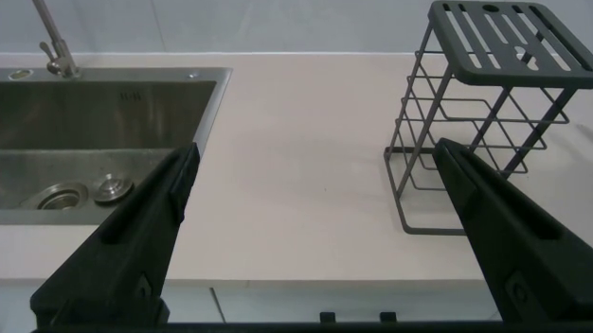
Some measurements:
Q: Estimate depth: the surface at 551,227.
A: 0.081 m
Q: What's the spatial distance between the surface at 348,62 and the stainless steel sink at 109,76?
A: 0.520 m
Q: Looking at this photo, what's the depth of the stainless steel sink at 109,76?
A: 0.650 m
Q: What's the distance from my viewpoint to the surface at 471,170?
A: 0.109 m
Q: What's the camera's distance to the surface at 366,138?
A: 0.500 m
Q: I want to know how far the surface at 471,170 is from the surface at 77,30.
A: 0.878 m
